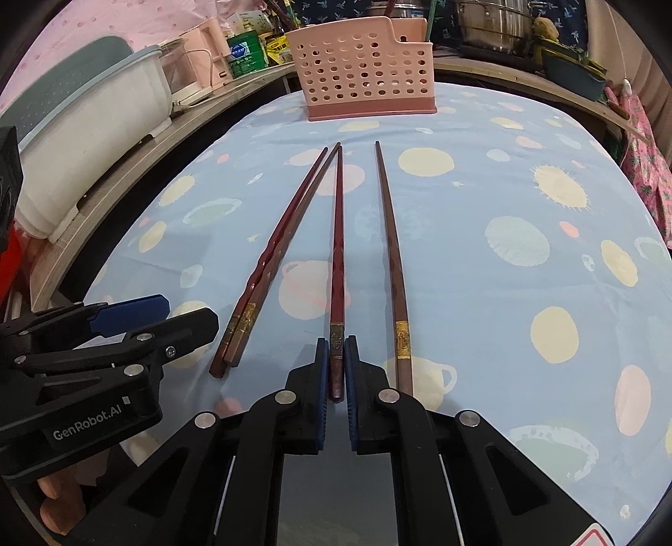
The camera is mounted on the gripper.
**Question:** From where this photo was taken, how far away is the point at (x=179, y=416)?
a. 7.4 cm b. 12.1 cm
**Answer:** b.

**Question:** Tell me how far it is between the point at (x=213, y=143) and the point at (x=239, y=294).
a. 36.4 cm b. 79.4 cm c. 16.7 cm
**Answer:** a.

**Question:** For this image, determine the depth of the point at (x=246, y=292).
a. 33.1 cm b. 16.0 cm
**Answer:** b.

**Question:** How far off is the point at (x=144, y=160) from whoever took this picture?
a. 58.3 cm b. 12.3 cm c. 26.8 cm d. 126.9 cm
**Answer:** c.

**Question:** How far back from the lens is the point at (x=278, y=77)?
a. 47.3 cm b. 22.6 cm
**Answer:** a.

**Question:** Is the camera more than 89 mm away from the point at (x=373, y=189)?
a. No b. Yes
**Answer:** b.

